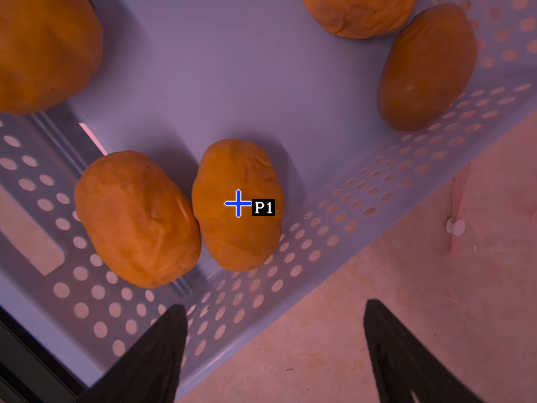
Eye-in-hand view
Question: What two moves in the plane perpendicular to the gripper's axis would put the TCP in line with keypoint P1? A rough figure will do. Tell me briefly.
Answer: Roughly 25 mm left and 7 mm up.

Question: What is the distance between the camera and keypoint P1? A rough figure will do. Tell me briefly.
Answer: Around 153 mm.

